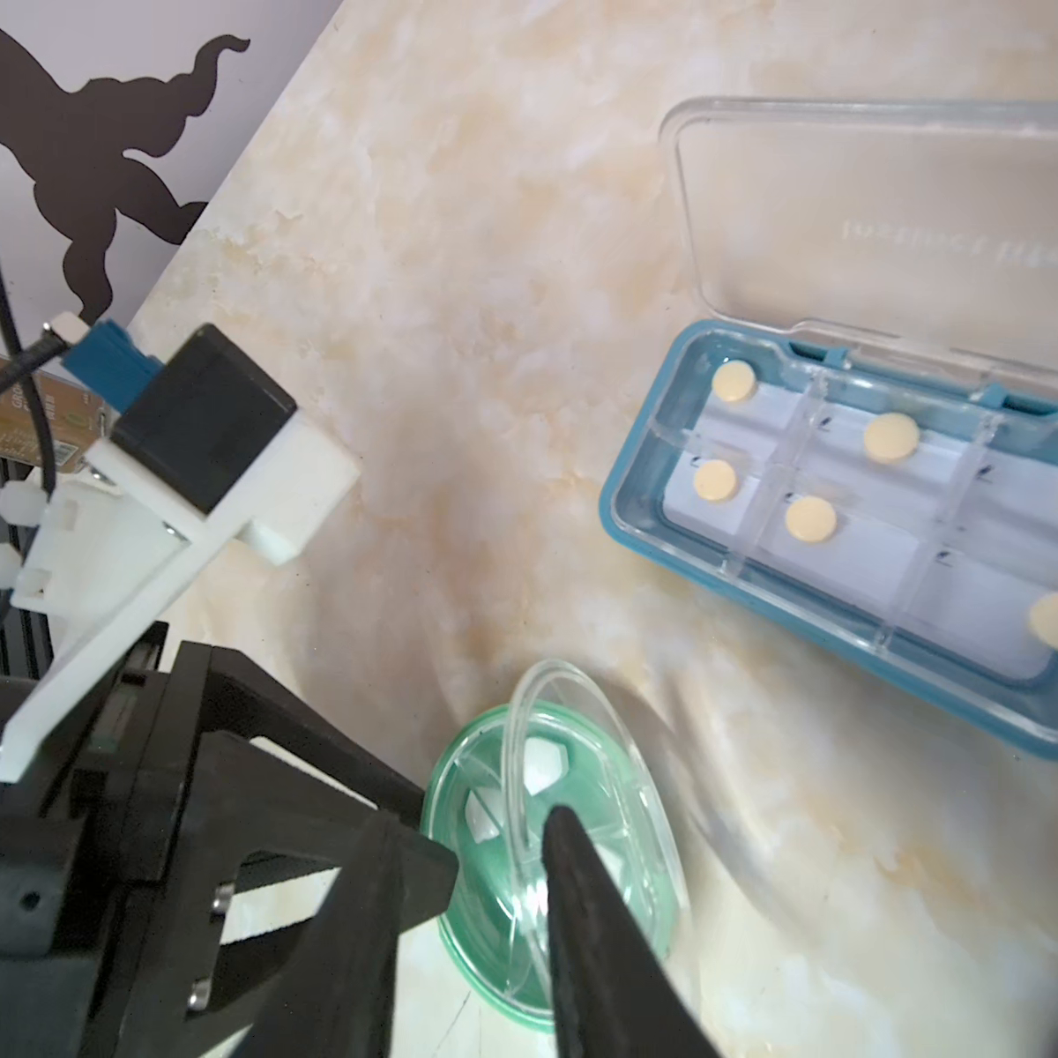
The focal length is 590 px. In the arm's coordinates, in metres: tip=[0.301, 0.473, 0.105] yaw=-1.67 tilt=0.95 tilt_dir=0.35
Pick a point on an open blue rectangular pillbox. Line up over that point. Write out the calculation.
Open blue rectangular pillbox: pixel (916, 540)
Going straight down, the gripper lands at: (627, 816)
Error right in the picture ≈ 0.076 m
Error up in the picture ≈ 0.060 m
Picture right, in the arm's axes = (cos(yaw), sin(yaw)) = (cos(-1.67), sin(-1.67)) = (-0.099, -0.995)
Picture up, in the arm's axes = (-sin(yaw), cos(yaw)) = (0.995, -0.099)
Move = error right * picture right + error up * picture up = 0.076 * (-0.099, -0.995) + 0.060 * (0.995, -0.099) = (0.052, -0.082) m
Goal = tip + move = (0.301, 0.473) + (0.052, -0.082) = (0.353, 0.391) m
Distance to move = sqrt(0.052^2 + (-0.082)^2) = 0.097 m
Lined up before moving (within 0.02 m)? 0.097 >= 0.02, so no
